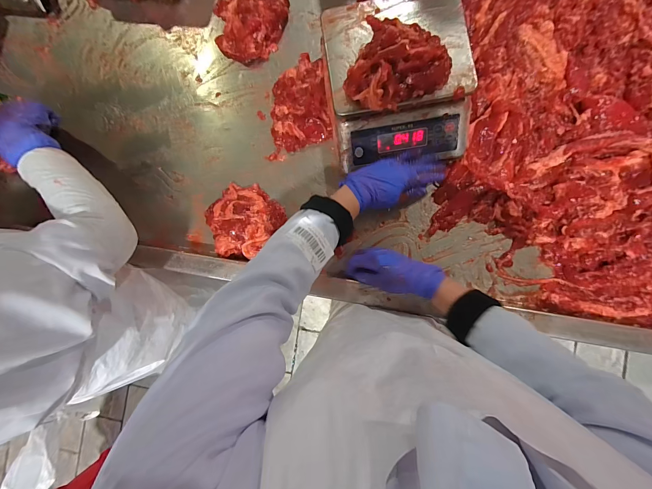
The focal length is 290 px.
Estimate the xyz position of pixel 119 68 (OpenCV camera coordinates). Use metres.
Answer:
(-0.450, -0.385, 0.638)

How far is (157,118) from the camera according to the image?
61.5 centimetres

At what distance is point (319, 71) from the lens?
568mm

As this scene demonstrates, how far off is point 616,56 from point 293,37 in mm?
560

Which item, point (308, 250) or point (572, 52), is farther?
point (572, 52)

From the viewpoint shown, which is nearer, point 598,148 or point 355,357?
point 355,357

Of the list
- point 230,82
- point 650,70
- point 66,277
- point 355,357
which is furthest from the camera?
point 230,82

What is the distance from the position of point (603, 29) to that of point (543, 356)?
525 mm

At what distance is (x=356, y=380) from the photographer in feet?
0.733

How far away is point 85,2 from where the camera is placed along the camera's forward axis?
0.652 metres

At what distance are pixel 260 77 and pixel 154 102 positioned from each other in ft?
0.755

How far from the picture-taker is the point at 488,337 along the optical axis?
0.370 metres

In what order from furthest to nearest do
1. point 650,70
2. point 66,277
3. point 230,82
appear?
point 230,82 → point 650,70 → point 66,277

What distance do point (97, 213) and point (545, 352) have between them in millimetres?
592

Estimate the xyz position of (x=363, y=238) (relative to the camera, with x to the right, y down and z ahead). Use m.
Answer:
(0.071, -0.010, 0.555)

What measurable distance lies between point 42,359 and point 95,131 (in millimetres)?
484

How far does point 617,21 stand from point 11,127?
94.9cm

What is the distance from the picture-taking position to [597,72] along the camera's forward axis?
1.519ft

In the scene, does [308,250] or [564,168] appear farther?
[564,168]

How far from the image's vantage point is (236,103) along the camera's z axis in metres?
0.604

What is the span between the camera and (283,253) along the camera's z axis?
35.3cm

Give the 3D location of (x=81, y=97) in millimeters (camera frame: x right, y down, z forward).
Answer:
(-516, -309, 616)

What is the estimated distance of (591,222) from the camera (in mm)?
477
